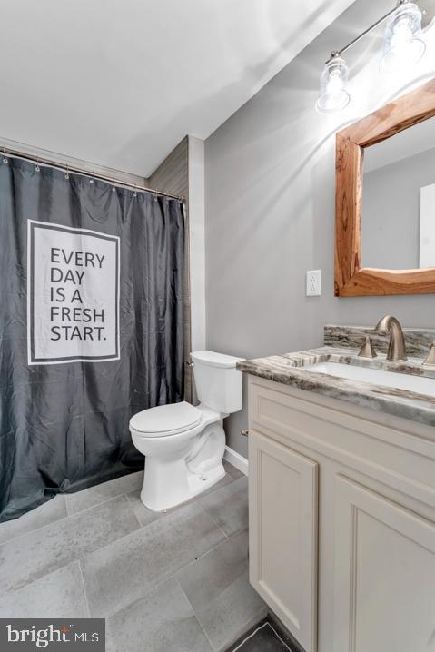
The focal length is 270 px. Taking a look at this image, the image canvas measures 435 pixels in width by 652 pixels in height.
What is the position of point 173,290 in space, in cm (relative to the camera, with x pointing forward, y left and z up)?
(199, 33, 27)

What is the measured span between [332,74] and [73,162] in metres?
2.06

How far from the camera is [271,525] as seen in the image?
33.1 inches

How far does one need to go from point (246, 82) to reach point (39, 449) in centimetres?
235

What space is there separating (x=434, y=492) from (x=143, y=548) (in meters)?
1.23

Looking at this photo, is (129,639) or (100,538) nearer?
(129,639)

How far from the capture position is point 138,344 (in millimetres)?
1855

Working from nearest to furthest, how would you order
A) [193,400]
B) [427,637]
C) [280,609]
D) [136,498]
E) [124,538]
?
[427,637] → [280,609] → [124,538] → [136,498] → [193,400]

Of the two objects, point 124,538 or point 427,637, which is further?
point 124,538

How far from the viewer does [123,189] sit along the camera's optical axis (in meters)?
1.76

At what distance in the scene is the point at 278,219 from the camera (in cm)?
143

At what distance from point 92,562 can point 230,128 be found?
95.3 inches

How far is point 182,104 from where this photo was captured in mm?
1615

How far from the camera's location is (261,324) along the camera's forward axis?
5.14 feet

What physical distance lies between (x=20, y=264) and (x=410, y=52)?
188 cm

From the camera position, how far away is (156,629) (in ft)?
2.96

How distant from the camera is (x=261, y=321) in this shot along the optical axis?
1565mm

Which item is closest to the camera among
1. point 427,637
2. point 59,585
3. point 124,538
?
point 427,637

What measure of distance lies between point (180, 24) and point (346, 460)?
5.84 ft

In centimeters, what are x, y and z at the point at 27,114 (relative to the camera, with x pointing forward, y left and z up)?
(170, 120, 133)

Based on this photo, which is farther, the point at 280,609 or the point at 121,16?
the point at 121,16

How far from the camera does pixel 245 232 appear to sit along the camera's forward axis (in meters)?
1.64

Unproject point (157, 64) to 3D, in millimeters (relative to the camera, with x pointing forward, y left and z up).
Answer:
(1353, 302, 1319)
